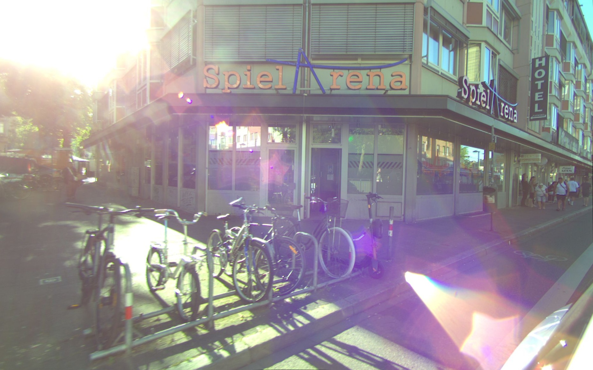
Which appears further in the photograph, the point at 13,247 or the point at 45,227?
the point at 45,227

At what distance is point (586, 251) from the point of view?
6.61 metres

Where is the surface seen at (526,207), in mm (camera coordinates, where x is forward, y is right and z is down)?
(15491, 11830, 1265)

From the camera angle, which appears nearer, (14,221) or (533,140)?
(14,221)

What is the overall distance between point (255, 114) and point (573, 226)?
11.3 metres

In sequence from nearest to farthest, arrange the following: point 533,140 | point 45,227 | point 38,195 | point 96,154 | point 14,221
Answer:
point 45,227, point 14,221, point 38,195, point 533,140, point 96,154

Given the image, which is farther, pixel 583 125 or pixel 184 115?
pixel 583 125

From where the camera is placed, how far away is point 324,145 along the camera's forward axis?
9675 millimetres

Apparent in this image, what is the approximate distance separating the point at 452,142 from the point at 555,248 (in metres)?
5.47

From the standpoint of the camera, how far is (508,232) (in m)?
8.20

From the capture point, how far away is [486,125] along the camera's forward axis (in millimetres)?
10600

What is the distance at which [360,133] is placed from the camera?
9585mm

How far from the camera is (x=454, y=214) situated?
444 inches

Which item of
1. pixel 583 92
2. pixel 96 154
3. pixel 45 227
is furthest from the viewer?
pixel 583 92

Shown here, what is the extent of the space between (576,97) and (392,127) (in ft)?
101

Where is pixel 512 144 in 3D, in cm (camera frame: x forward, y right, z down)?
(1583, 1137, -184)

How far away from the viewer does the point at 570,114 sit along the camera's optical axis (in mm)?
24832

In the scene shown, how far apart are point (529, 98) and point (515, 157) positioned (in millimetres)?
2847

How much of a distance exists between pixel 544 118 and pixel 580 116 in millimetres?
17704

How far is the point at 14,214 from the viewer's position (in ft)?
29.1

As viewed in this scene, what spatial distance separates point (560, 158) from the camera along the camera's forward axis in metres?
23.6

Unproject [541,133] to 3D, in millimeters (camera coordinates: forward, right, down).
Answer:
(17108, 13903, -2609)

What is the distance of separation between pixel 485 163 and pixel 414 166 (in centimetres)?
667
